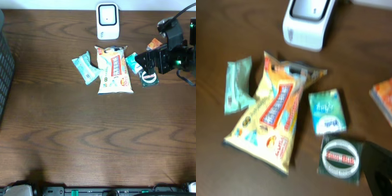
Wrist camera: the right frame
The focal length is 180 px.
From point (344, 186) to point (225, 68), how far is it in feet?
1.159

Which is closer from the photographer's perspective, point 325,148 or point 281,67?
point 325,148

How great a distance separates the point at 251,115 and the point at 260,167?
0.103m

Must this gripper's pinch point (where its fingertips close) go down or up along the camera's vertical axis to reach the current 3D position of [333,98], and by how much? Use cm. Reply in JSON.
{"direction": "up", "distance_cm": 3.3}

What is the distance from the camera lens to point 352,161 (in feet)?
0.966

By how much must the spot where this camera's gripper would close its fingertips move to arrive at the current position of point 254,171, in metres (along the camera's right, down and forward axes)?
(-0.061, 0.107, 0.240)

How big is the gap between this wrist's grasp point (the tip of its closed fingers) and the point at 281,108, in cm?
21.1

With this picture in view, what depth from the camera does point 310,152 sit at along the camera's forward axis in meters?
0.331

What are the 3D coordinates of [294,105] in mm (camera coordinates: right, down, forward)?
(0, 12, 299)

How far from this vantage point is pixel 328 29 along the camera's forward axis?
37.8cm

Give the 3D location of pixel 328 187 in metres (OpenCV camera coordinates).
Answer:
(0.056, 0.151, 0.309)

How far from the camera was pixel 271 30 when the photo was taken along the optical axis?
0.433 metres

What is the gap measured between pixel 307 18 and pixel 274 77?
0.130 meters

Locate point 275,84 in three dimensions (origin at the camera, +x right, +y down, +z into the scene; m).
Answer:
(-0.036, -0.027, 0.343)

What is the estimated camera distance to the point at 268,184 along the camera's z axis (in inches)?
12.72

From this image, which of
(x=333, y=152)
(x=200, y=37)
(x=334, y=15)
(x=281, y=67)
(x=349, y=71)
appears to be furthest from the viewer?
(x=200, y=37)

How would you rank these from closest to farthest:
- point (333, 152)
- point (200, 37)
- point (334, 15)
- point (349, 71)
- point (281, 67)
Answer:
point (333, 152) < point (281, 67) < point (349, 71) < point (334, 15) < point (200, 37)

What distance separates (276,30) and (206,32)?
21.0 centimetres

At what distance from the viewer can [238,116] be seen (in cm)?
37.5

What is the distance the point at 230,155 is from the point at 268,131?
119 millimetres

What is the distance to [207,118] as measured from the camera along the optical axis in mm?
385

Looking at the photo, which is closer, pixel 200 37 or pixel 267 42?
pixel 267 42

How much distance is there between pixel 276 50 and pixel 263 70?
5.8cm

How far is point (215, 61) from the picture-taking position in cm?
43.2

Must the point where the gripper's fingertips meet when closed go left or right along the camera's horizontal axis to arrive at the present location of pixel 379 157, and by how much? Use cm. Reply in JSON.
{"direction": "right", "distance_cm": 5.3}

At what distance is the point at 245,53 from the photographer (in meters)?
0.423
